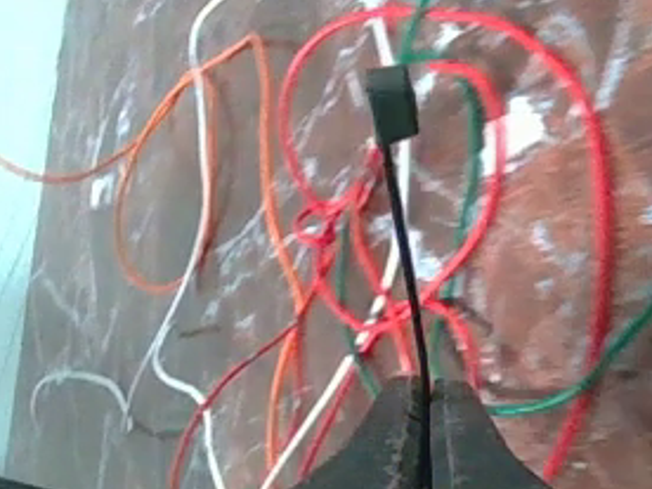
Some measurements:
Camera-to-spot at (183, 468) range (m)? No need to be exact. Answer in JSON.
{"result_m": 0.34}
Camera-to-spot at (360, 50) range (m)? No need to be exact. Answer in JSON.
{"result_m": 0.25}
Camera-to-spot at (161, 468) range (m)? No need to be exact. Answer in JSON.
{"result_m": 0.36}
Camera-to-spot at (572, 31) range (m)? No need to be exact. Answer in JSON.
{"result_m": 0.17}
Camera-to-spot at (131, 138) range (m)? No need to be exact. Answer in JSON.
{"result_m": 0.47}
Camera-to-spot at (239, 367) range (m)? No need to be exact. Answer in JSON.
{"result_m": 0.30}
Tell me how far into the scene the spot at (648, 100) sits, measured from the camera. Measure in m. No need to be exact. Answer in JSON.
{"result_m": 0.15}
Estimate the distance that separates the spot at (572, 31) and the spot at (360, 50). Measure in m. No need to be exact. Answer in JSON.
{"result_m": 0.09}
